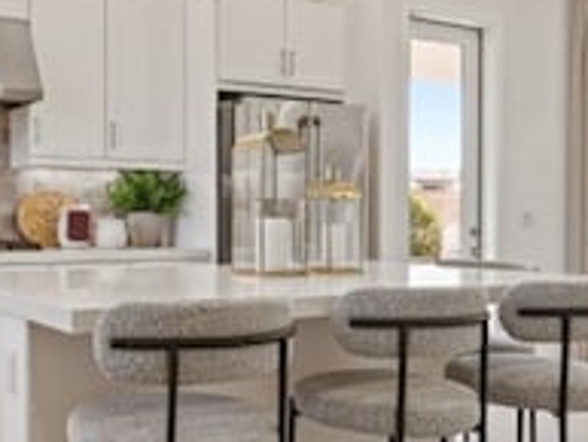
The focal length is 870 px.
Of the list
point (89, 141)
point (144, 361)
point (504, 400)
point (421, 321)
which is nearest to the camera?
point (144, 361)

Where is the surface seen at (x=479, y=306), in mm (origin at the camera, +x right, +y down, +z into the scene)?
(418, 199, 2139)

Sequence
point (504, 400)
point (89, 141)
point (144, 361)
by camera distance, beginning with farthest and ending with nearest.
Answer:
point (89, 141), point (504, 400), point (144, 361)

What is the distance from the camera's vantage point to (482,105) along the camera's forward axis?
20.4 ft

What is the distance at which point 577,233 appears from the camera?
644cm

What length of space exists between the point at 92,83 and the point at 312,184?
2.18 metres

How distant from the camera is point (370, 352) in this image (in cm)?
213

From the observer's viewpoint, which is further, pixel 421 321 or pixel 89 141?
pixel 89 141

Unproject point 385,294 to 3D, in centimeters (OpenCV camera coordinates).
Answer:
(19, 17, 204)

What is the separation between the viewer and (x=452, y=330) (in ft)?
6.98

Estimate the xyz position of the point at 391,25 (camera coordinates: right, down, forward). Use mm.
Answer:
(559, -1204, 5485)

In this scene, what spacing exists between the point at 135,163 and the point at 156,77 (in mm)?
512

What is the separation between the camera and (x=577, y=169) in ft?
21.1

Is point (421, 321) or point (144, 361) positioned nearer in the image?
point (144, 361)

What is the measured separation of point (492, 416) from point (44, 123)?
113 inches

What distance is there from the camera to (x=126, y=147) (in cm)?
478

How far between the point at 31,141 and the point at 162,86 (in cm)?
88

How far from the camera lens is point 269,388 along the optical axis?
2.49 m

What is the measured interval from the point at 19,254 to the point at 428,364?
2.31 metres

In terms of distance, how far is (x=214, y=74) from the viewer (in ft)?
15.7

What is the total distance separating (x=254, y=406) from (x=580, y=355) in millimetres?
4461

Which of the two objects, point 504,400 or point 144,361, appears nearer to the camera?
point 144,361

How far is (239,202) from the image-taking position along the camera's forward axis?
286cm
